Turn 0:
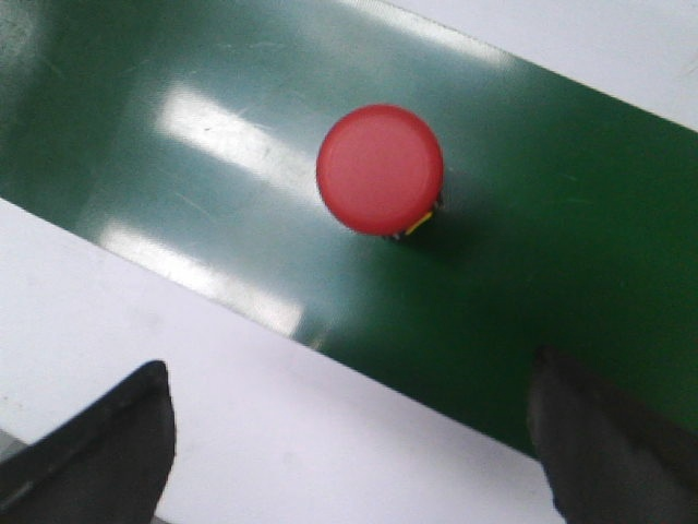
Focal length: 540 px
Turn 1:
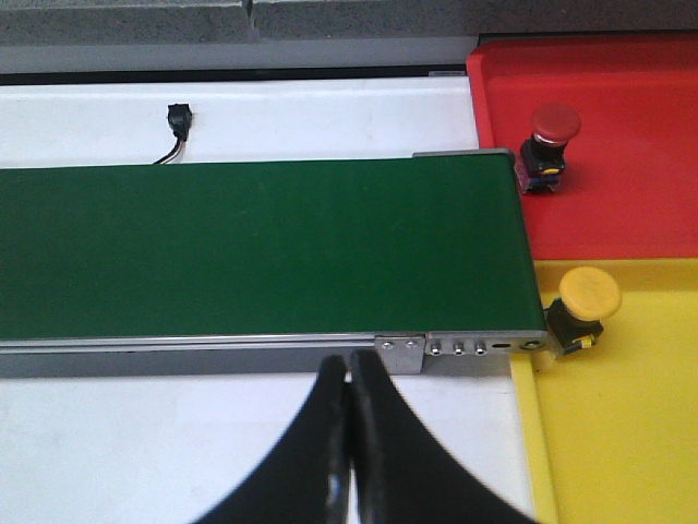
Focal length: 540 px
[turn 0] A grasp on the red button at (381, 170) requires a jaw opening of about 3.0 cm.
